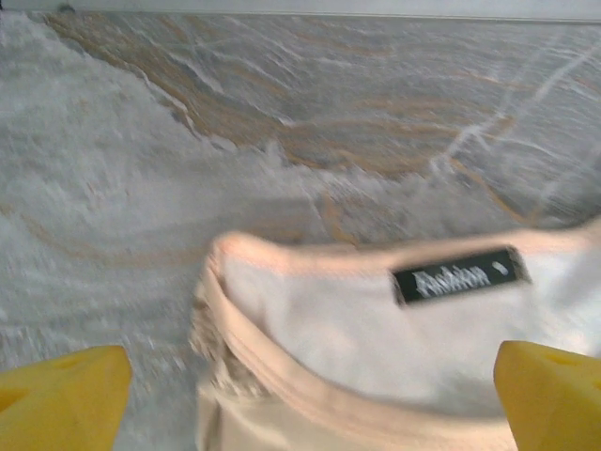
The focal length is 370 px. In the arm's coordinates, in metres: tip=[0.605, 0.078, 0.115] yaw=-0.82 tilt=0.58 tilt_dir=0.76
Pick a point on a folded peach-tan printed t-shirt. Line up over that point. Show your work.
Folded peach-tan printed t-shirt: at (357, 376)
Spot straight below the gripper: (310, 334)
Gap right in the picture: about 0.017 m
Gap up in the picture: about -0.015 m
Picture right, in the arm's axes = (cos(yaw), sin(yaw)) = (cos(-0.82), sin(-0.82)) = (0.682, -0.731)
Picture up, in the arm's axes = (-sin(yaw), cos(yaw)) = (0.731, 0.682)
Move = gap right * picture right + gap up * picture up = 0.017 * (0.682, -0.731) + (-0.015) * (0.731, 0.682) = (0.001, -0.023) m
Target = tip + move = (0.605, 0.078) + (0.001, -0.023) = (0.606, 0.055) m
Length of the move = sqrt(0.001^2 + (-0.023)^2) = 0.023 m
Lined up to begin with (within 0.02 m)? 0.023 >= 0.02, so no
